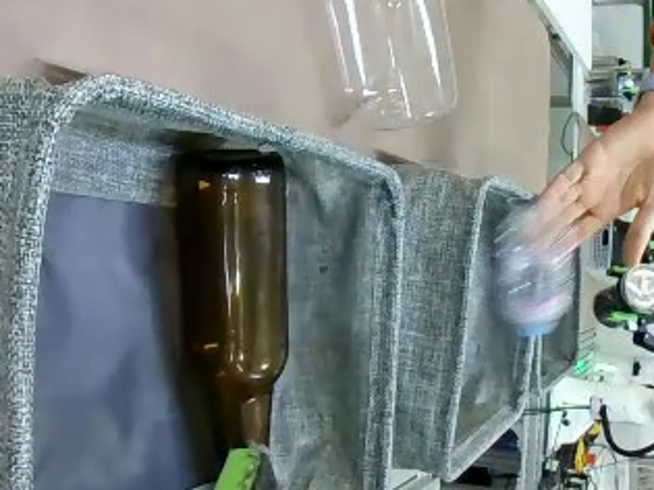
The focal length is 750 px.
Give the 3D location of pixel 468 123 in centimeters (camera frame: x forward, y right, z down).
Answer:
(80.4, 15.3, -13.3)

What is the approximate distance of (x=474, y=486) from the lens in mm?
2143

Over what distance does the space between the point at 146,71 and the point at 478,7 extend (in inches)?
22.20

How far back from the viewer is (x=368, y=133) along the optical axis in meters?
0.584

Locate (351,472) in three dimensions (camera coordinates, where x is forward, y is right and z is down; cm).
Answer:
(46.0, 1.5, 14.3)

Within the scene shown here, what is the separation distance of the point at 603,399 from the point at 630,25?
1.214 metres

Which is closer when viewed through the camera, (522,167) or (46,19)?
(46,19)

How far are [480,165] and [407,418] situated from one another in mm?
413

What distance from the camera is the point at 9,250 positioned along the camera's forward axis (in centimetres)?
21.2

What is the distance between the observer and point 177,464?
1.280 ft

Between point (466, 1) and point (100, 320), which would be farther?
point (466, 1)

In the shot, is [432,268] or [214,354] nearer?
[214,354]

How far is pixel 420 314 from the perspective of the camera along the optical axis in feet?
1.645

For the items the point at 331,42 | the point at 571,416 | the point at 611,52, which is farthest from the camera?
the point at 611,52

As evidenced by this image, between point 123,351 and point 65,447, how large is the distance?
0.056m

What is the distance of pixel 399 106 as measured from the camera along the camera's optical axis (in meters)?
0.629

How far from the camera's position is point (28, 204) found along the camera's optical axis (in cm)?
20.5

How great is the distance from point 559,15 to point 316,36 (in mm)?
942

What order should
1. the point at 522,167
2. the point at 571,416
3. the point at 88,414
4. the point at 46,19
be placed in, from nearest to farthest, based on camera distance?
the point at 46,19, the point at 88,414, the point at 522,167, the point at 571,416

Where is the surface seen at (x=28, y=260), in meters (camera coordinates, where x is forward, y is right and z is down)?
(0.204, -0.086, 0.004)

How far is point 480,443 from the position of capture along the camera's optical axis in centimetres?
61.7

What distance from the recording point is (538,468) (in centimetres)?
197.8

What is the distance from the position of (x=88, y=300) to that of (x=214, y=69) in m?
0.153
